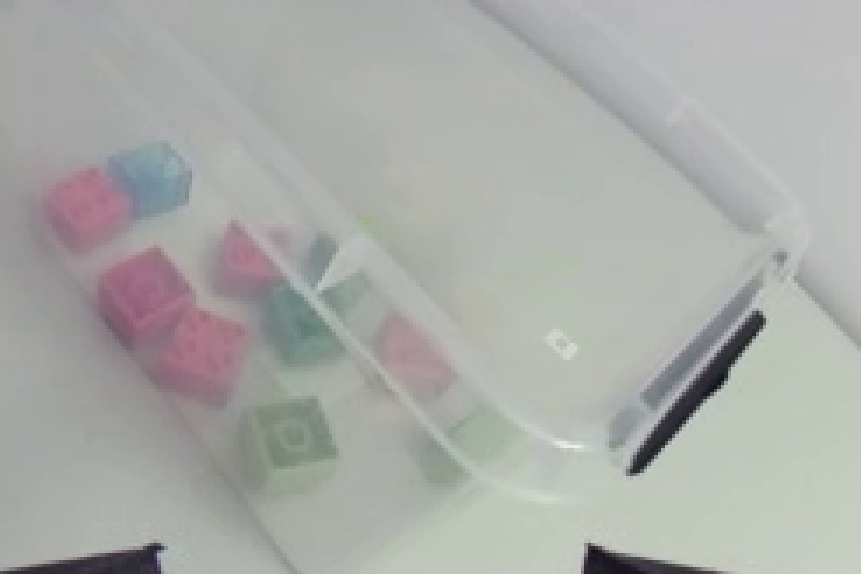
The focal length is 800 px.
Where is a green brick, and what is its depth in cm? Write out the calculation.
Pixel: (285, 425)
Endpoints: (244, 451), (330, 439)
Size in the image = sqrt((330 - 244)**2 + (451 - 439)**2) = 87 px
Physical size ~ 3.8 cm
Depth = focal length * physical size / size in the image = 800 * 3.8 / 87 = 34.9 cm
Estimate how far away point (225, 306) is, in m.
0.37
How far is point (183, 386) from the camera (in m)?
0.34
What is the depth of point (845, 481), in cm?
46.5
